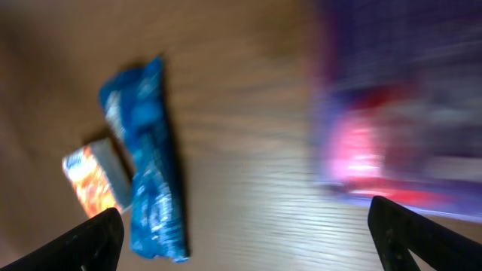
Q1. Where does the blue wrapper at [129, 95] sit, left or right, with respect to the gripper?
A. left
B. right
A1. A

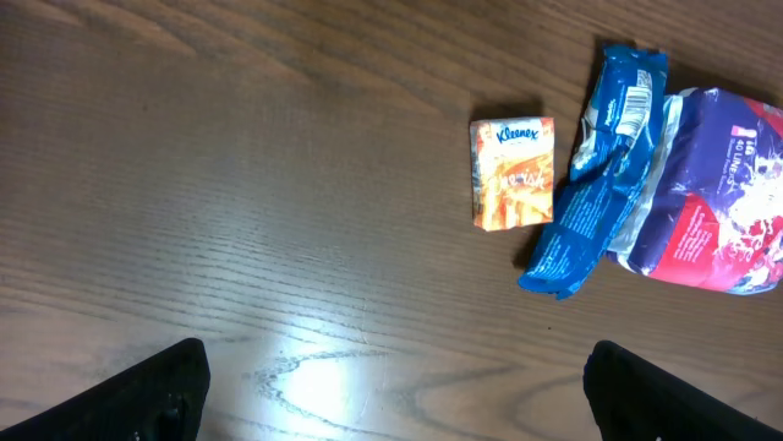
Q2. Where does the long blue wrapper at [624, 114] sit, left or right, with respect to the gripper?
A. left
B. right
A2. B

